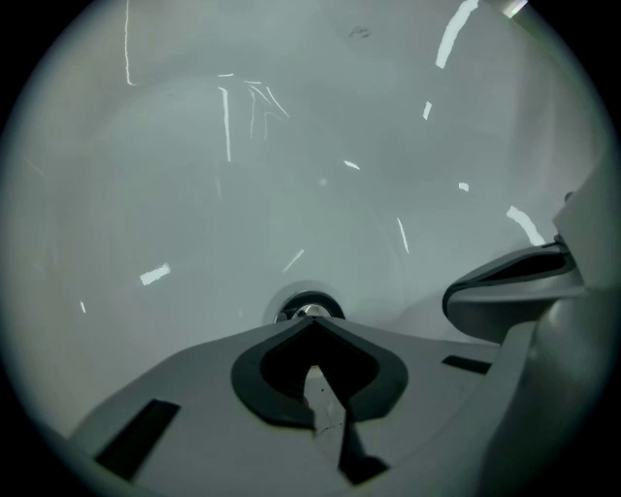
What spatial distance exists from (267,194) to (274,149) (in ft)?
0.223

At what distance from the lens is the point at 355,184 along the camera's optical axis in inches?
6.85

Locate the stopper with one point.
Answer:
(309, 312)

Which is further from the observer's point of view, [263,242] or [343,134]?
[343,134]

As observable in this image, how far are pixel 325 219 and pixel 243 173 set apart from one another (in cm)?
10.7

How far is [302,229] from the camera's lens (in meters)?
0.150

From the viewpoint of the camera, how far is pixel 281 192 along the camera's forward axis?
0.154 meters

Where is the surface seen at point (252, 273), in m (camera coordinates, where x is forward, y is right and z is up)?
(0.128, -0.053, -0.024)

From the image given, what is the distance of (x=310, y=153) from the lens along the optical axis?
0.171 m

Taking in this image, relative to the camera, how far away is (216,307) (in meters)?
0.113

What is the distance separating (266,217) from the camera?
142mm

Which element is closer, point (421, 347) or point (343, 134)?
point (421, 347)

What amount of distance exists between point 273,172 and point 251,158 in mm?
33

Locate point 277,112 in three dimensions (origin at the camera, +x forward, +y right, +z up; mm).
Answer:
(169, -48, 200)

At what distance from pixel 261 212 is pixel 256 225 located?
0.016m

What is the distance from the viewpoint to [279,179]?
0.157 meters

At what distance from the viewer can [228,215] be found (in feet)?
0.430

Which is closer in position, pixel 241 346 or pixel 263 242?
pixel 241 346
